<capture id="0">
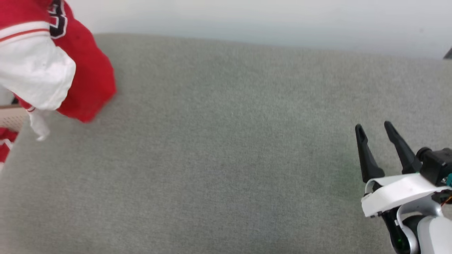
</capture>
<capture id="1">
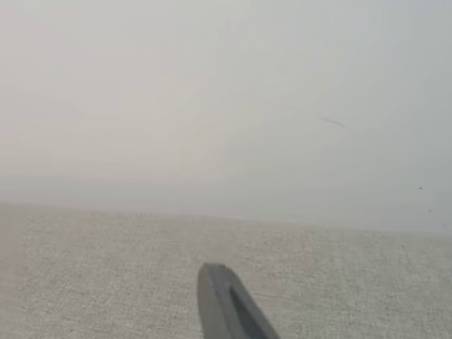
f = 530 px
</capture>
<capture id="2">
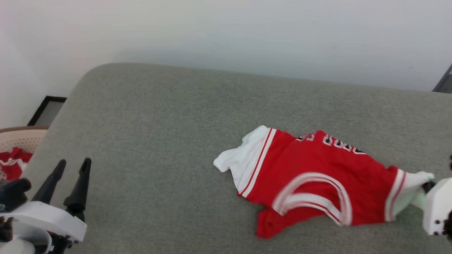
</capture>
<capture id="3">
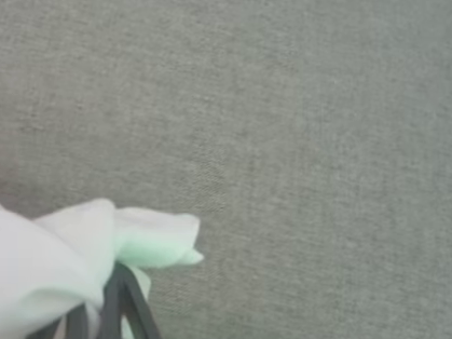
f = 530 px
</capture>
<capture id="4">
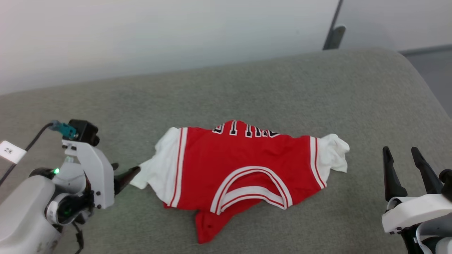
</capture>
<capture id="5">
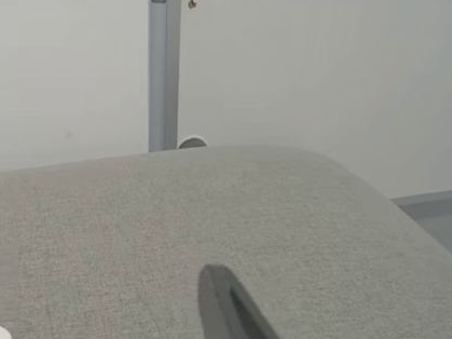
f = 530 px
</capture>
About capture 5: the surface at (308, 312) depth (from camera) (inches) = 13.0
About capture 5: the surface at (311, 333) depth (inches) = 12.4
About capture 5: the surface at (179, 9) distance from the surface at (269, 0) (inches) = 5.2
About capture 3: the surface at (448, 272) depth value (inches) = 9.1
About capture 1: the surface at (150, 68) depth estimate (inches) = 19.8
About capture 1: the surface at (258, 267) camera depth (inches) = 13.5
